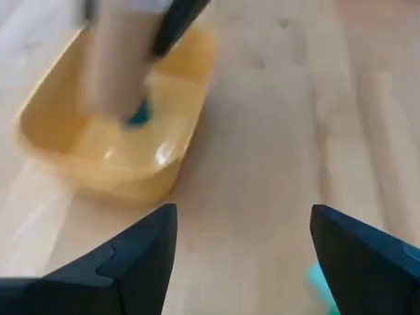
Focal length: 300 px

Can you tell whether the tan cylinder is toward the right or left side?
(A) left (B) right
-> A
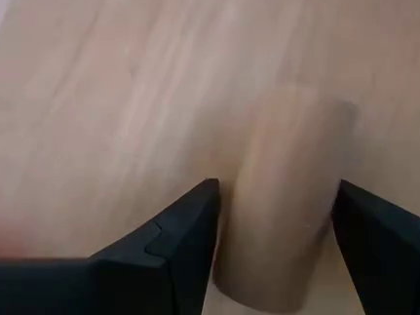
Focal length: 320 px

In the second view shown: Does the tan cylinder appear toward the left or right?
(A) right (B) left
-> A
